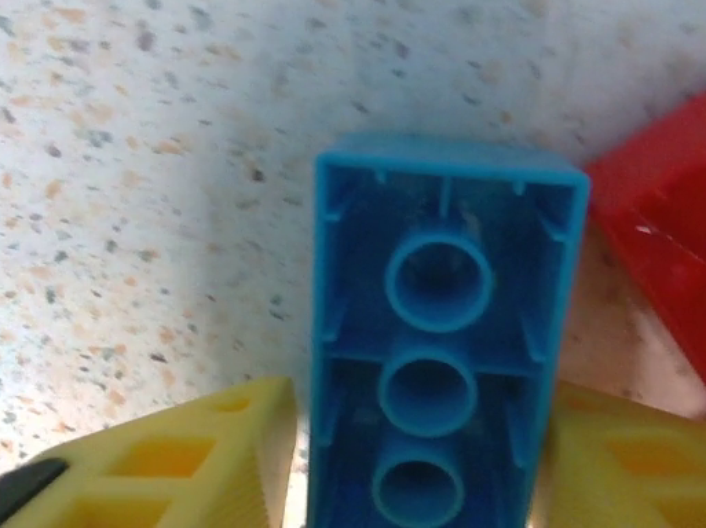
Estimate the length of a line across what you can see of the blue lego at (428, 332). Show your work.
True span ≈ 3.2 cm
Edge pixels: (314, 329), (560, 336)
Span in the image = √((560 - 314)² + (336 - 329)²) = 246 px
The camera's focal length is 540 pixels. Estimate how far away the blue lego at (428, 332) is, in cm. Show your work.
Depth = focal length · true span / span in the image = 540 · 3.2 / 246 = 7.0 cm
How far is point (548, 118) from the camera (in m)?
0.082
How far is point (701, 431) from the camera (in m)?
0.068
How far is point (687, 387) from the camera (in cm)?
9.3
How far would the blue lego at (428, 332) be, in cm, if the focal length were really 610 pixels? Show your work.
Depth = focal length · true span / span in the image = 610 · 3.2 / 246 = 7.9 cm
